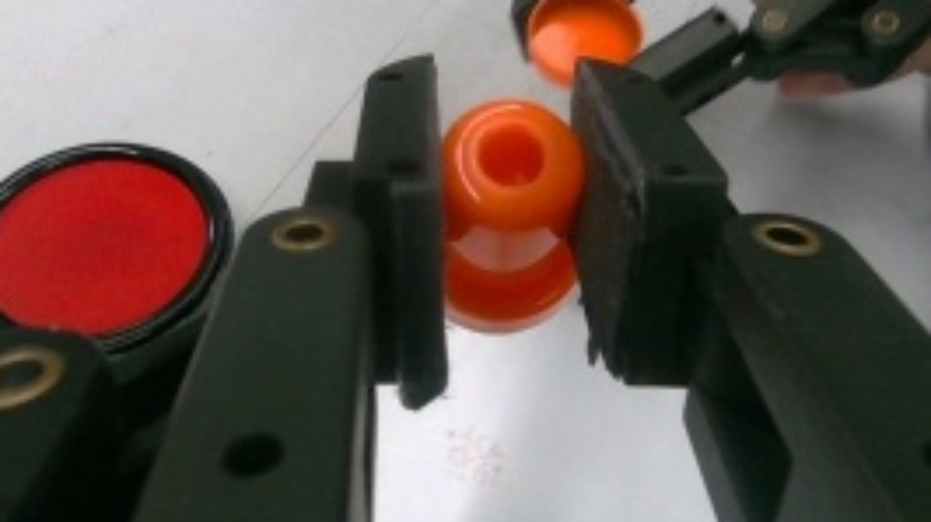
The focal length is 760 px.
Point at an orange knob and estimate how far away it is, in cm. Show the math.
Location: (509, 148)
Edge pixels: (512, 103), (512, 327)
Size in the image = 327 − 103 = 224 px
True size ≈ 3.0 cm
Depth = focal length × true size / size in the image = 760 × 3.0 / 224 = 10.2 cm
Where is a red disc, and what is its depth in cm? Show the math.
Location: (99, 239)
Edge pixels: (0, 311), (186, 186)
Size in the image = √((186 − 0)² + (311 − 186)²) = 224 px
True size ≈ 5.5 cm
Depth = focal length × true size / size in the image = 760 × 5.5 / 224 = 18.7 cm
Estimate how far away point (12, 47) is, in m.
0.252
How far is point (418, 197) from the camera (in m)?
0.077
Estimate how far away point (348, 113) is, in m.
0.255
